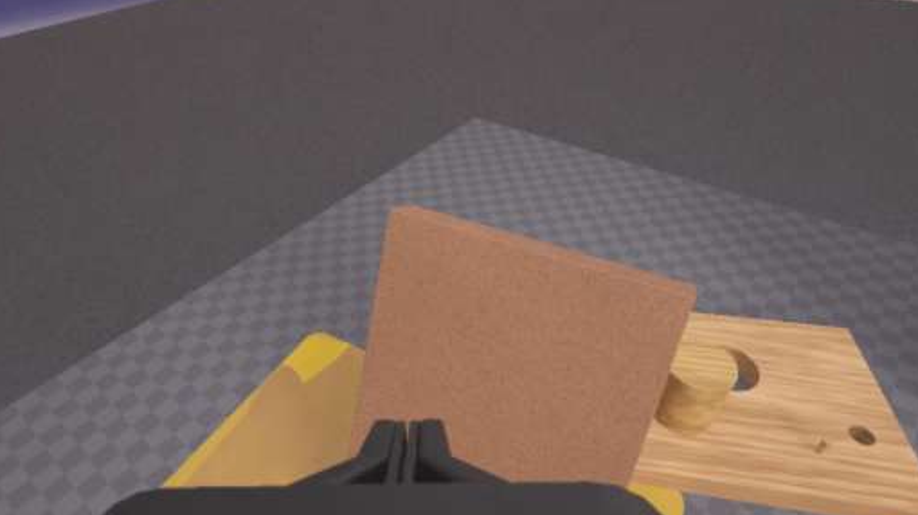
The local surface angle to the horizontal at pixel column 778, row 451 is 0°.
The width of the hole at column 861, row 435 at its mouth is 0.015m.
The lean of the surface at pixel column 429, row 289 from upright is 28°.
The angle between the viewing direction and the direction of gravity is 51°.
